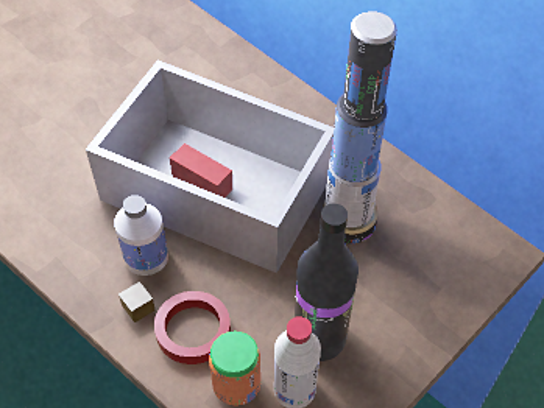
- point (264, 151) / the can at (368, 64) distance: 0.40 meters
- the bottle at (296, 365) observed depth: 0.99 meters
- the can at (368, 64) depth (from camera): 0.97 meters
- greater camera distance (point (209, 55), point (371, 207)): point (209, 55)
